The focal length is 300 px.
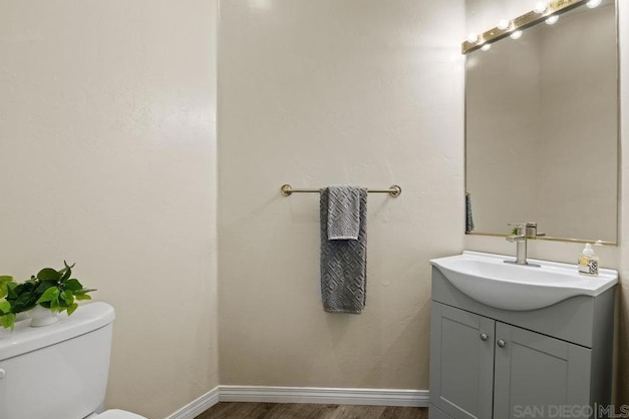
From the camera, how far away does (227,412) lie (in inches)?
65.6

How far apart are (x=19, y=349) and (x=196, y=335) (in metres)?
0.87

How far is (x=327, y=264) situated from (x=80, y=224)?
1120 millimetres

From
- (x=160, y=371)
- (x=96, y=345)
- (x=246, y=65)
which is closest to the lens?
(x=96, y=345)

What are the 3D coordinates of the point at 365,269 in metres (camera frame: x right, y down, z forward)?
(0.28, 0.33, 1.69)

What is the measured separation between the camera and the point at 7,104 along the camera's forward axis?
101 cm

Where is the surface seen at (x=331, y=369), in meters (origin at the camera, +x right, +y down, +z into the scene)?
(0.10, 0.92, 1.75)

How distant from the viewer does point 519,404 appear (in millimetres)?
1153

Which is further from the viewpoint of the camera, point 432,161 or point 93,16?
point 432,161

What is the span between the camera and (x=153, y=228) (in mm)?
1438

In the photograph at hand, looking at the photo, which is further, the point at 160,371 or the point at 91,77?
the point at 160,371

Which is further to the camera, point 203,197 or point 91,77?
point 203,197

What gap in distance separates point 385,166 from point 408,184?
0.54ft

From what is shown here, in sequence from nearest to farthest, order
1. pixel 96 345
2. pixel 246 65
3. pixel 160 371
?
pixel 96 345 < pixel 160 371 < pixel 246 65

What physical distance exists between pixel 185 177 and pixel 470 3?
184 cm

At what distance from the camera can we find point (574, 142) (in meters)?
1.34

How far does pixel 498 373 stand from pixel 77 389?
1.51 m

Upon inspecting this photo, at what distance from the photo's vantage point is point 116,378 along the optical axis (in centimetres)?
129

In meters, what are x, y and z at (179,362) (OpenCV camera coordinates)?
(-0.69, 0.78, 1.55)

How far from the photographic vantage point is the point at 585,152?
130cm

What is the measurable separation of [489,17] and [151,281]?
7.17 ft

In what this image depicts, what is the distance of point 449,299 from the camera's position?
1.40 metres

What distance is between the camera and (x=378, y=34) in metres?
1.72
